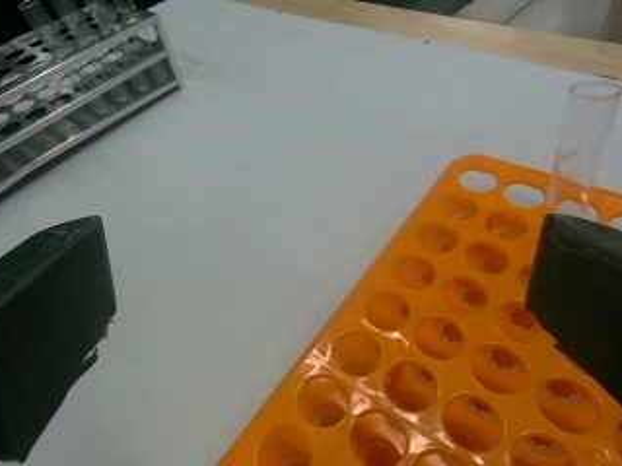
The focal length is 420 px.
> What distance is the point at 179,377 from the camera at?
8.4 inches
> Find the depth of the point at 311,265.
10.0 inches
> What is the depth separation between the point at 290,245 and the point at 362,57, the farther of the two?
5.9 inches
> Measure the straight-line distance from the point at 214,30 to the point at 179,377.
17.2 inches
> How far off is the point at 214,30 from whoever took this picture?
19.9 inches
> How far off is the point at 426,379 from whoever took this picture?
6.1 inches
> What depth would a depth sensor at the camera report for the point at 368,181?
11.6 inches
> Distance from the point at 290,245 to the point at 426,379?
5.2 inches
